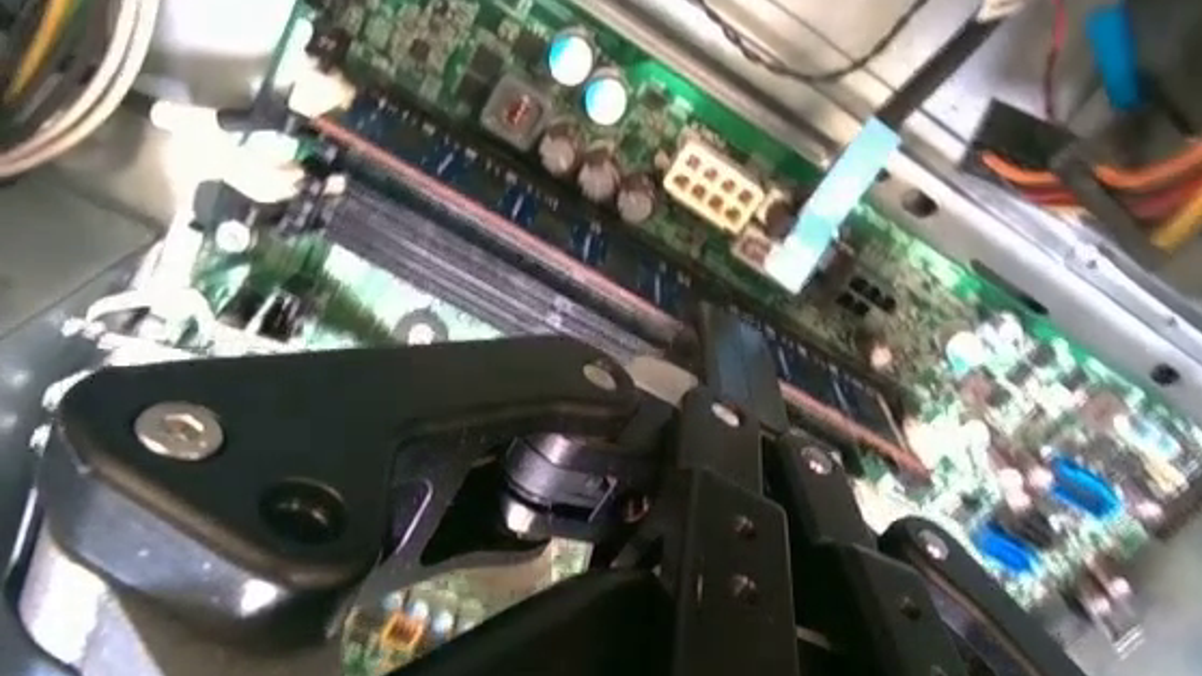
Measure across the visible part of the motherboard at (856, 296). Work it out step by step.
True size ~ 21.8 cm
Edges: (269, 85), (1179, 413)
Size in the image = sqrt((1179 - 269)**2 + (413 - 85)**2) = 967 px
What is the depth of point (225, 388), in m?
0.08
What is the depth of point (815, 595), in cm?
9.7
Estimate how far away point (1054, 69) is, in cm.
18.4
